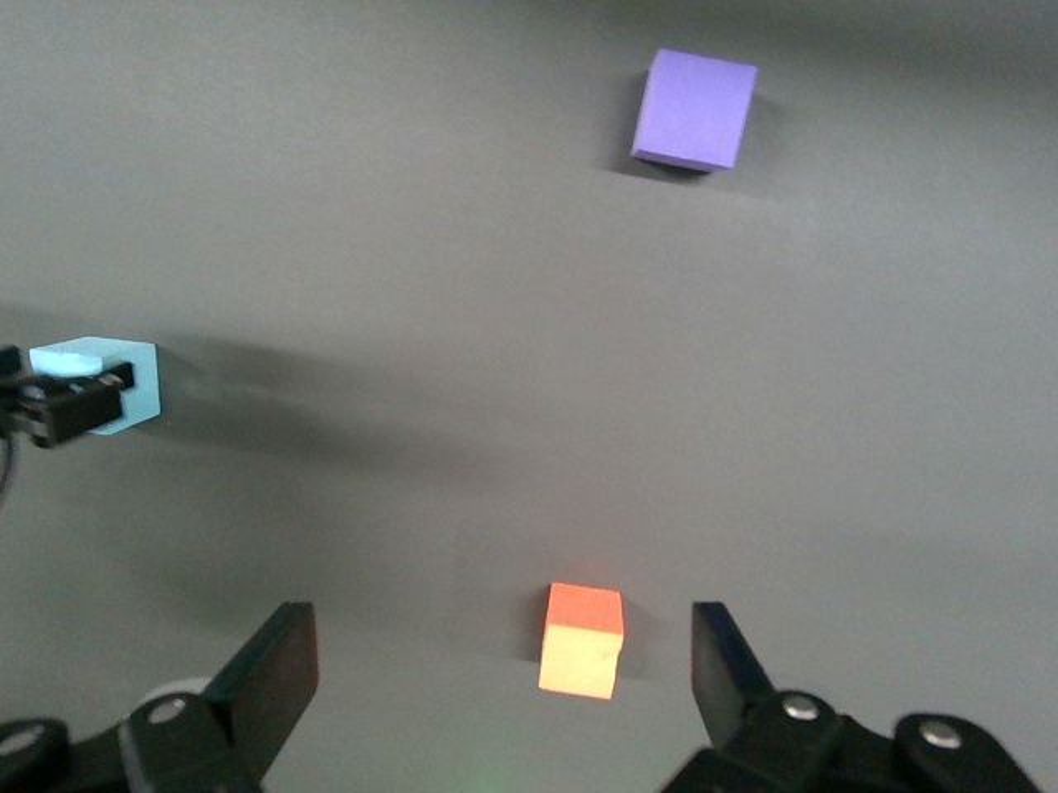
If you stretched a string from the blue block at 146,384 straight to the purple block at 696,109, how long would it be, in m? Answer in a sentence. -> distance from the blue block at 146,384 to the purple block at 696,109 is roughly 0.467 meters
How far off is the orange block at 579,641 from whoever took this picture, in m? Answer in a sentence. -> The depth of the orange block at 579,641 is 0.508 meters.
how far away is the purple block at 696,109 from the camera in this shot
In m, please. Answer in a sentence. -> Relative to the camera, the purple block at 696,109 sits at a depth of 0.399 meters.
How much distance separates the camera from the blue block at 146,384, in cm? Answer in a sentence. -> The distance from the camera to the blue block at 146,384 is 51.9 centimeters.
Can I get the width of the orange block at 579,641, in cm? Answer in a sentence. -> The width across the orange block at 579,641 works out to 6.3 centimeters.
